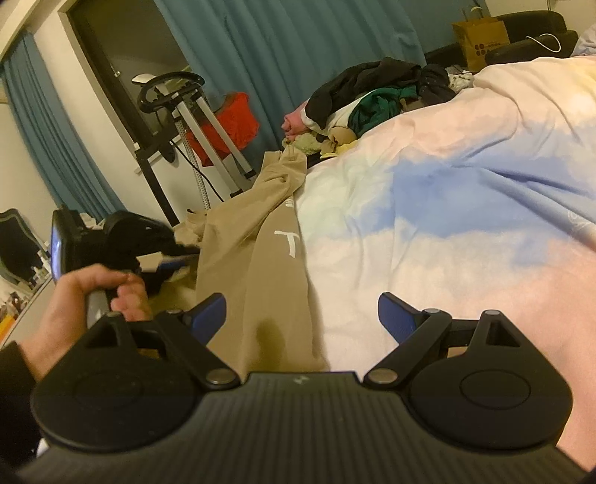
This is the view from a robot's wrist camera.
> Depth to the paper bag at pixel x=480, y=37, please.
86.2 cm
> Estimate the distance that separates pixel x=300, y=299 and pixel x=430, y=84.
99.1 cm
> What is the Euclidean distance between pixel x=200, y=29 and pixel x=466, y=110?
133.3 cm
> Depth check: which is nearer the camera, pixel x=200, y=29 or pixel x=430, y=84?
Pixel x=430, y=84
> camera to the exercise machine at pixel x=186, y=111 distance pls
80.7 cm
> Check whether the distance from the camera to pixel x=466, y=110 exceeds 16 cm.
Yes
